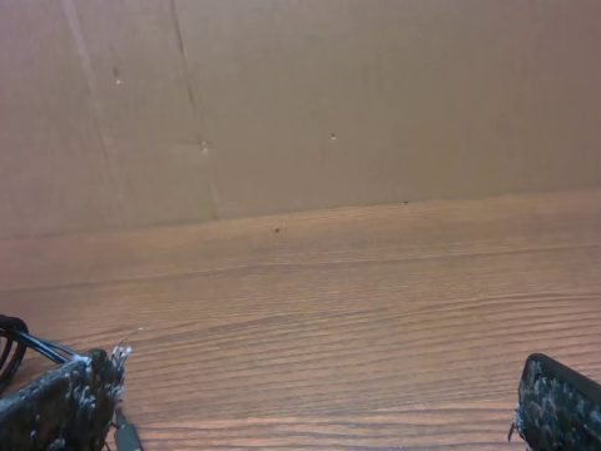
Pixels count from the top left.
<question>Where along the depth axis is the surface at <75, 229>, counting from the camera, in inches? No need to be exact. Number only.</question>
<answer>27</answer>
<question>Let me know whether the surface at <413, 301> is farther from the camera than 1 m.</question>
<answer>no</answer>
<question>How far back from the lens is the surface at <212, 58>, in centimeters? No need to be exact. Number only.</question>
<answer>55</answer>
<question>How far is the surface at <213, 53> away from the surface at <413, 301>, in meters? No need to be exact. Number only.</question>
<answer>0.41</answer>
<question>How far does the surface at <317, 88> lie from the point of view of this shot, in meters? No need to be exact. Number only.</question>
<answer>0.56</answer>
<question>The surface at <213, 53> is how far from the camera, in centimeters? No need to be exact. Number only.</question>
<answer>55</answer>
